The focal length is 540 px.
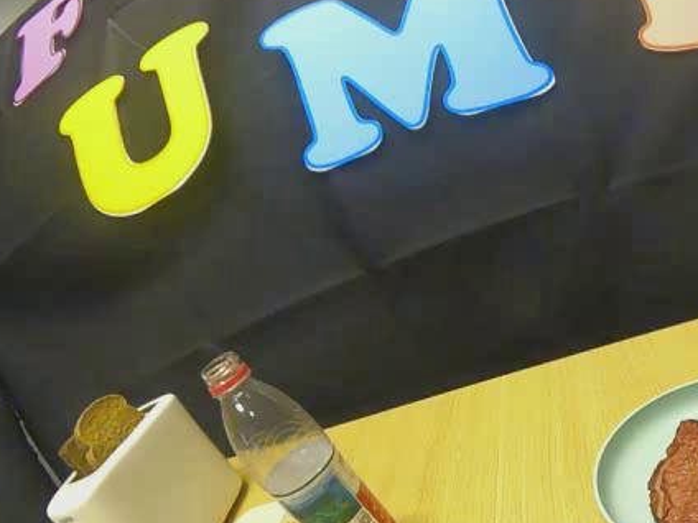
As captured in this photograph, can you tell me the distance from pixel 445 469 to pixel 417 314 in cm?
29.7

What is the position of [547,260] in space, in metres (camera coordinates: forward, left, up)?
(0.645, -0.251, 0.004)

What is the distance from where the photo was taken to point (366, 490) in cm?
35.8

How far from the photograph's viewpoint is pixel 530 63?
61.4 centimetres

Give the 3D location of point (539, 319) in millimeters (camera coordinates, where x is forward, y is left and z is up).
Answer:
(663, -251, -86)

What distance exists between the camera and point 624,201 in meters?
0.595

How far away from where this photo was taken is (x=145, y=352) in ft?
2.957

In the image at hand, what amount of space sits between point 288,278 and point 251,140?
0.783 feet

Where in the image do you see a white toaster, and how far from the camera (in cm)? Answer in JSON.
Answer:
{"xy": [150, 499], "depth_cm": 50.3}

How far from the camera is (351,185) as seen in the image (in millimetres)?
721

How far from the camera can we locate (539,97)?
616 mm

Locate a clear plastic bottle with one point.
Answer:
[308, 472]

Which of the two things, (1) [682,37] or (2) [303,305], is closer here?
(1) [682,37]

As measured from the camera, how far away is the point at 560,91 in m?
0.605

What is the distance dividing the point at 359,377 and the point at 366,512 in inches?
16.83

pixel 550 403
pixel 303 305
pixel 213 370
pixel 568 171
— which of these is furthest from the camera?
pixel 303 305

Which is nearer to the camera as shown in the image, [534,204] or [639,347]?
[639,347]

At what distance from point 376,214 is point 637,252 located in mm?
347

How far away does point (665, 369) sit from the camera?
0.425 m
